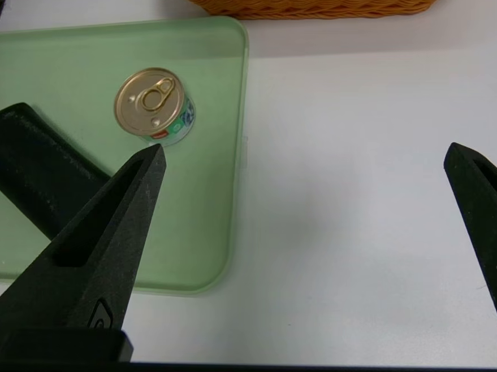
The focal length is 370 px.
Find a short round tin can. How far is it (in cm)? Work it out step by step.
Location: (154, 111)
Endpoints: (120, 88), (193, 121)
Apparent span = √((193 - 120)² + (121 - 88)²) = 80 px
Real span ≈ 7.2 cm
Distance from the camera = focal length · real span / apparent span = 370 · 7.2 / 80 = 33.3 cm
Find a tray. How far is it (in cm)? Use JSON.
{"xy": [56, 69], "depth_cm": 39.7}
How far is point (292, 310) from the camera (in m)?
0.285
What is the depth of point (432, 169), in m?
0.302
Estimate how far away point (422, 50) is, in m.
0.338
